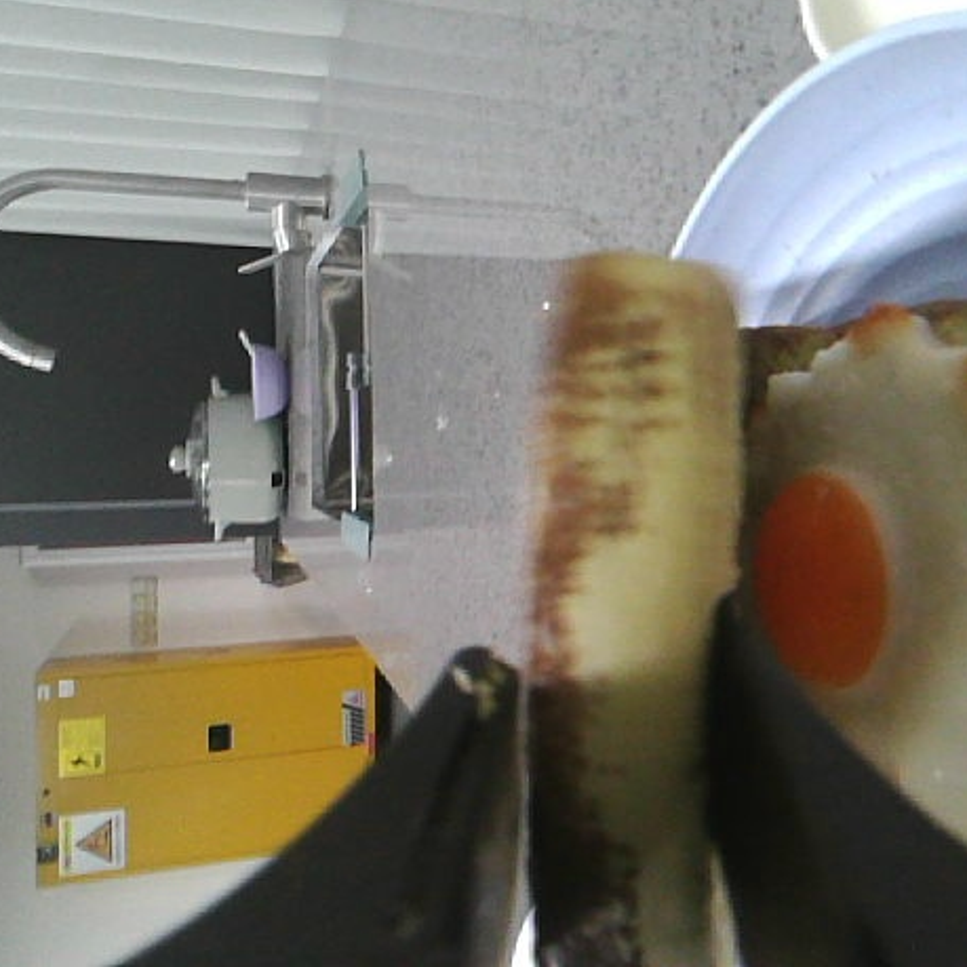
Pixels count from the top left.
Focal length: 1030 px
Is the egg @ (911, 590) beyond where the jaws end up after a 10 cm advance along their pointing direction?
no
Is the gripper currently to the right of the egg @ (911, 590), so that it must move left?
no
